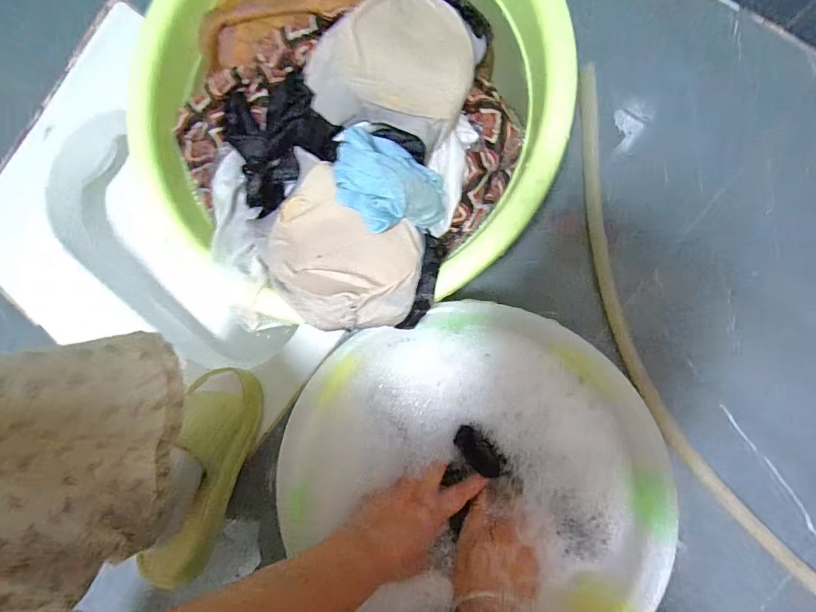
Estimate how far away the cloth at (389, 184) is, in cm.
36.1
